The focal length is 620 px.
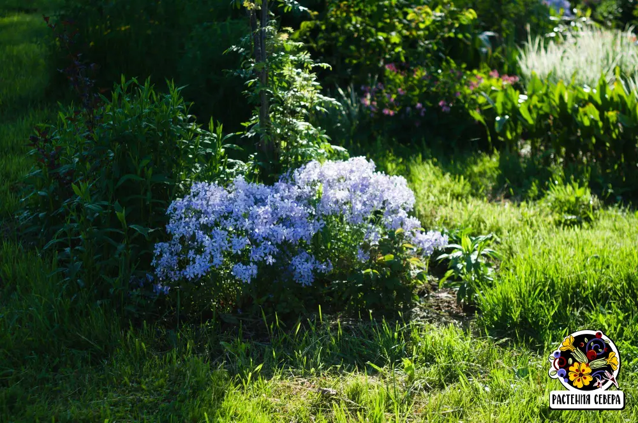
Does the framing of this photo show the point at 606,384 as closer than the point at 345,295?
Yes

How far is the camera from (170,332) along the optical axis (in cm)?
305

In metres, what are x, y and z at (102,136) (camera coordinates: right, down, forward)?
(-1.22, -0.42, 3.47)

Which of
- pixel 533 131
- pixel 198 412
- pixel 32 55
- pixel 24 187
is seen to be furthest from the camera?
pixel 32 55

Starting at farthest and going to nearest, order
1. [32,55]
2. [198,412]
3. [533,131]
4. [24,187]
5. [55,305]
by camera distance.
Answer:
[32,55], [533,131], [24,187], [55,305], [198,412]

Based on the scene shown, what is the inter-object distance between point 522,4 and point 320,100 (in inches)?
202

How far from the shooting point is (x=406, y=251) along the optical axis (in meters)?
3.47

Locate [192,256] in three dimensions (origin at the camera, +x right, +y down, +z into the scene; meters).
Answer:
(-0.64, 0.23, 3.12)

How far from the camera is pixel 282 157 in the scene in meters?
4.01

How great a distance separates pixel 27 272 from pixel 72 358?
742 millimetres

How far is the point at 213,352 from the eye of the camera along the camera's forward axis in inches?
120

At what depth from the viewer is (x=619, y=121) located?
493 centimetres

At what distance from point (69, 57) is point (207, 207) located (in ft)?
4.31

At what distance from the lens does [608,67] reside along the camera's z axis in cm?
638

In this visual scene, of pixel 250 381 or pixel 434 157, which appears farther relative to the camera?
pixel 434 157

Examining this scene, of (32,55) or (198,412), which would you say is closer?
(198,412)

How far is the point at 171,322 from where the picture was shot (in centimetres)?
325

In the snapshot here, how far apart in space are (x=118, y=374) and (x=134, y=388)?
112 millimetres

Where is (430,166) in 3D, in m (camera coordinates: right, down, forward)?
(0.96, -0.39, 5.30)

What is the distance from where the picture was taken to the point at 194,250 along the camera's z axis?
10.5ft

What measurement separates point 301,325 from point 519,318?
3.71ft

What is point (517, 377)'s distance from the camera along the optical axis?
2.78 meters

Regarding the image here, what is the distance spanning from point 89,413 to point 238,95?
12.1 feet
